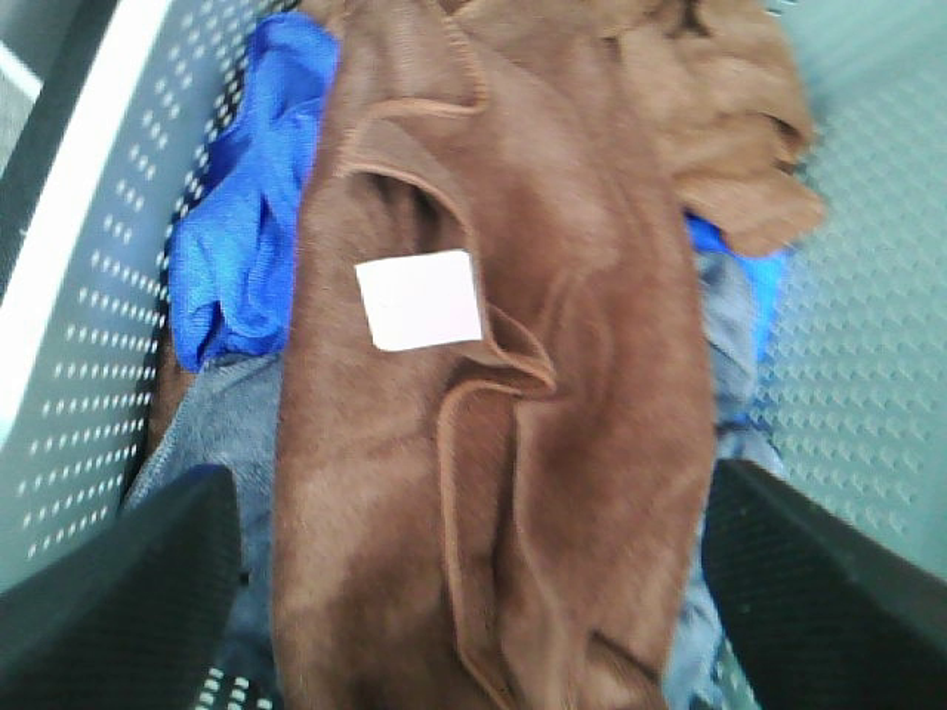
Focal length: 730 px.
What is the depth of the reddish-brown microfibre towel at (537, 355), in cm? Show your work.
Physical size ≈ 15.5 cm
Edge pixels: (287, 355), (703, 355)
Size in the image = 703 − 287 = 416 px
Distance = focal length × physical size ÷ size in the image = 730 × 15.5 ÷ 416 = 27.2 cm
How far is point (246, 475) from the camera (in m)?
0.24
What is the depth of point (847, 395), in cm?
27.5
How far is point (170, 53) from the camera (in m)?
0.20
